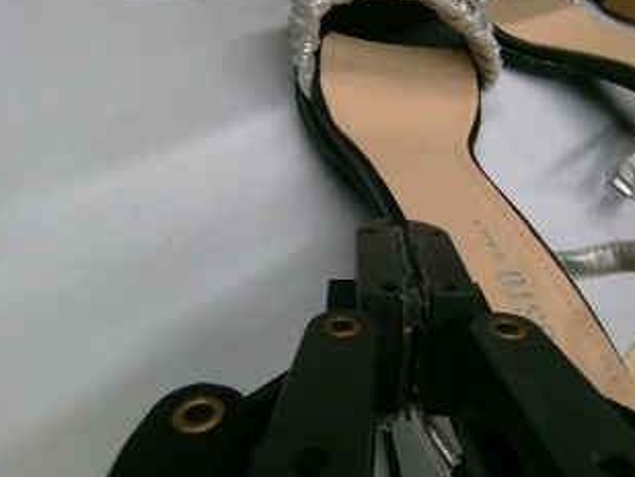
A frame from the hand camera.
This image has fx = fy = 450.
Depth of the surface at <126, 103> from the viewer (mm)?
around 171 mm
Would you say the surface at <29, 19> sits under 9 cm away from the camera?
no
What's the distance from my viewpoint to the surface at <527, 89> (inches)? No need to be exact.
around 9 in
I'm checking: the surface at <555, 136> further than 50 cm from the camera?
no
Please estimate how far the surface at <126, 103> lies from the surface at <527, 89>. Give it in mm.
around 197 mm
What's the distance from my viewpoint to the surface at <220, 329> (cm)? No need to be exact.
around 14 cm
